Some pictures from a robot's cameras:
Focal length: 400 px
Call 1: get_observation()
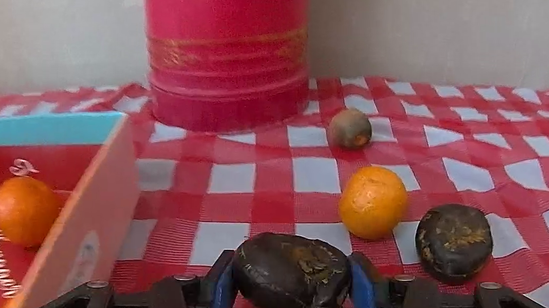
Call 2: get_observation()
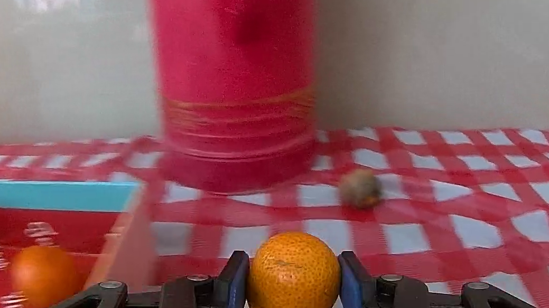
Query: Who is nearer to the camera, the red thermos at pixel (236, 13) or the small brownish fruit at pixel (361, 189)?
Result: the red thermos
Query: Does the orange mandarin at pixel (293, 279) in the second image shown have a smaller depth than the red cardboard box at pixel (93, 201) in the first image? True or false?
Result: true
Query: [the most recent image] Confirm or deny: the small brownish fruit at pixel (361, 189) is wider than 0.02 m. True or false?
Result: true
